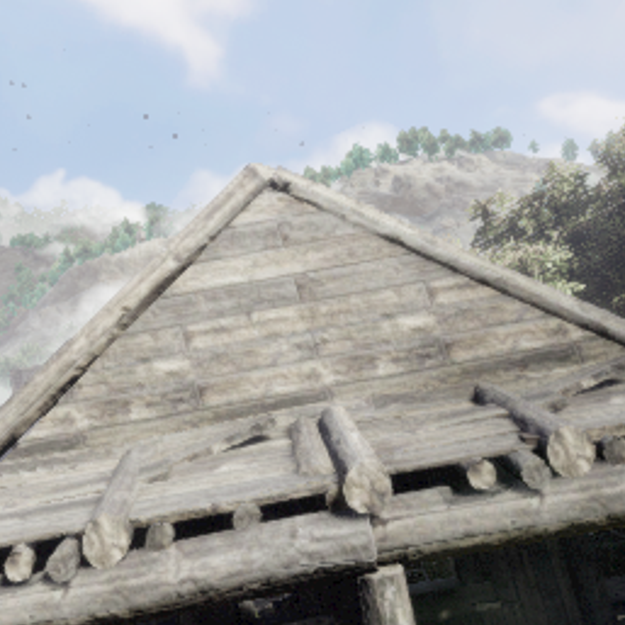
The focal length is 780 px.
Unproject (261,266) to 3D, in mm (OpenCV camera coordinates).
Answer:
(-649, -570, 9486)

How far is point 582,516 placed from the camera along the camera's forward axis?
6893 mm

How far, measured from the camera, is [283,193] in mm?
9576

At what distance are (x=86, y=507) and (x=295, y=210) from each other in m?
4.27

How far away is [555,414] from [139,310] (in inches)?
191

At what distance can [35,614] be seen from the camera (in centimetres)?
651

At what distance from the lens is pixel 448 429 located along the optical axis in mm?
7958

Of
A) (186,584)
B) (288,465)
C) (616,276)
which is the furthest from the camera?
(616,276)

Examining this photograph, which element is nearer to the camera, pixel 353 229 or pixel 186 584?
pixel 186 584

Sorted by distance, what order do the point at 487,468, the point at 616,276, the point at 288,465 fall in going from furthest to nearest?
1. the point at 616,276
2. the point at 288,465
3. the point at 487,468

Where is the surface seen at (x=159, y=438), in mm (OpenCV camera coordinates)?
(-1790, 1454, 8969)

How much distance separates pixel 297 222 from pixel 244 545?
13.9 ft

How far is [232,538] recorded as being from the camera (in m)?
6.75

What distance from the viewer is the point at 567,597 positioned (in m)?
8.96

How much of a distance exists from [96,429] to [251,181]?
3.54 metres

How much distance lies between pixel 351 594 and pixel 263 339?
3.02 metres

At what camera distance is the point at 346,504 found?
6.82 metres

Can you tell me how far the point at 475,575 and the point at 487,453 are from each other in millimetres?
2364

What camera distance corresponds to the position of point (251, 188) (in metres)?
9.51

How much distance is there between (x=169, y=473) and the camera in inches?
307

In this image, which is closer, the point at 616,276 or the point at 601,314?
the point at 601,314

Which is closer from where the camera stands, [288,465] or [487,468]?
[487,468]

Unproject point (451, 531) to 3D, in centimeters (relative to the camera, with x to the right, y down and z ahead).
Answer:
(116, 186, 681)
